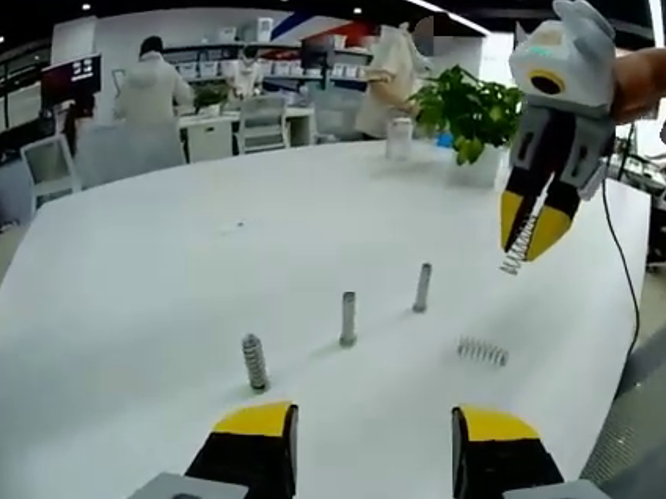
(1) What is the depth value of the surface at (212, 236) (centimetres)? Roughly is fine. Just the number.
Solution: 54
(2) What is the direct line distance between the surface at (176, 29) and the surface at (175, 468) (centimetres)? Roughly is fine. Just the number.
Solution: 624
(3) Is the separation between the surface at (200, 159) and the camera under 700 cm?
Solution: yes
